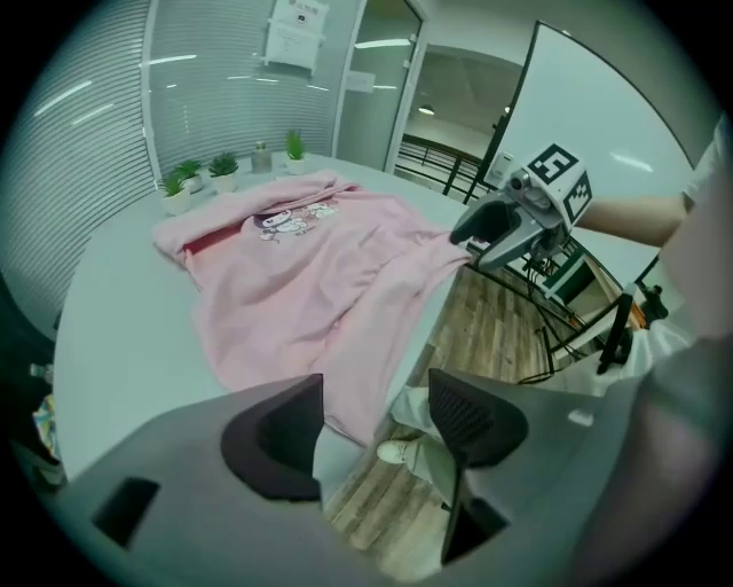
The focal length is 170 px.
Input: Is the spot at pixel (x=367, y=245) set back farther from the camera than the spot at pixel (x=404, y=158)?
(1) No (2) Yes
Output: 1
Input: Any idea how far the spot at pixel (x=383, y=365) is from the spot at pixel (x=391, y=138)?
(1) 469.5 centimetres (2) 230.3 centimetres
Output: 2
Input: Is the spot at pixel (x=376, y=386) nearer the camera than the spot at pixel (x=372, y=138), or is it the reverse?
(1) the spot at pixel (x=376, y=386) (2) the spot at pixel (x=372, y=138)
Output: 1
